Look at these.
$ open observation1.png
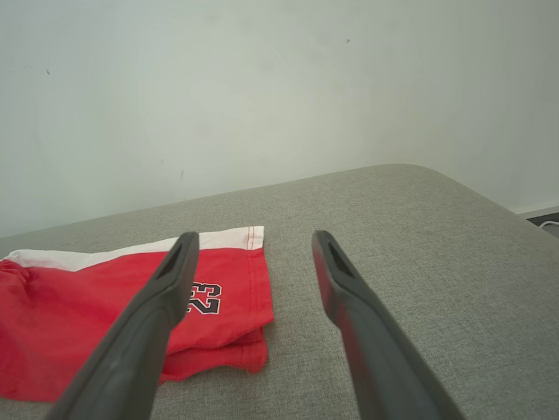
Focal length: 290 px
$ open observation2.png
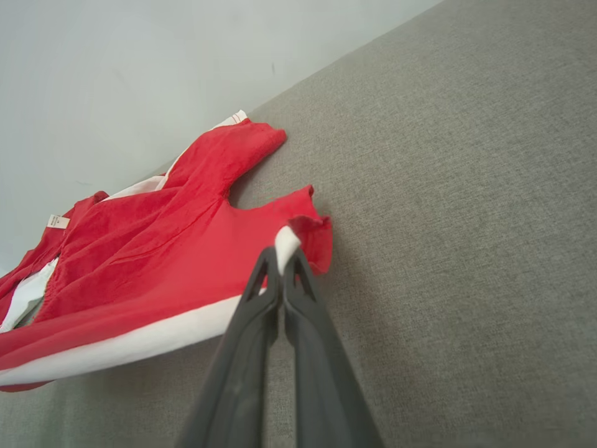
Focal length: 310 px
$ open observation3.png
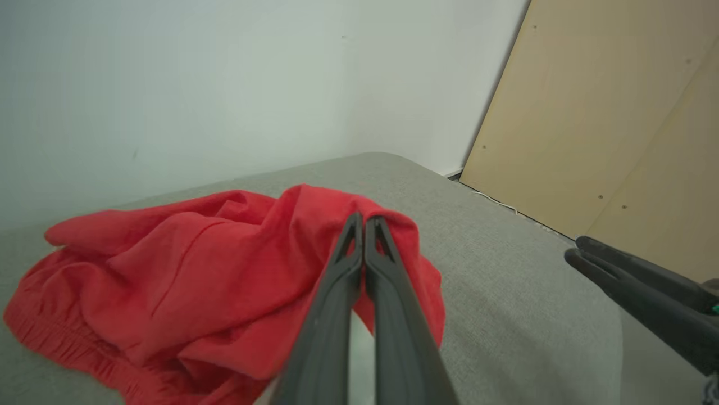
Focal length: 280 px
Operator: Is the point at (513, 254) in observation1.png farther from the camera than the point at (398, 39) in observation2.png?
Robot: No.
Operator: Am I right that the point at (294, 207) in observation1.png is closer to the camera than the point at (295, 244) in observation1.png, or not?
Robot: No.
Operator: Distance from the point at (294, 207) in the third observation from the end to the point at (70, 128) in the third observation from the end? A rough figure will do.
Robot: Approximately 49 cm.
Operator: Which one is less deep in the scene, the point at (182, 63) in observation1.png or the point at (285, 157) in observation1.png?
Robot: The point at (182, 63) in observation1.png.
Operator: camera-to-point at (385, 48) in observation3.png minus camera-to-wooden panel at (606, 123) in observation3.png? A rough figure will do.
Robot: Approximately -19 cm.
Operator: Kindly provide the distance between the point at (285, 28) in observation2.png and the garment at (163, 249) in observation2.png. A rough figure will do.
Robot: Approximately 45 cm.
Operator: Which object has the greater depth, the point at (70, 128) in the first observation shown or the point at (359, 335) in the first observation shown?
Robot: The point at (70, 128) in the first observation shown.
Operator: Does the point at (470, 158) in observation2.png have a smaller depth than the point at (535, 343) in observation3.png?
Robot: Yes.
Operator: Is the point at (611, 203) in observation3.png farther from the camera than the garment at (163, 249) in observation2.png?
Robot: Yes.
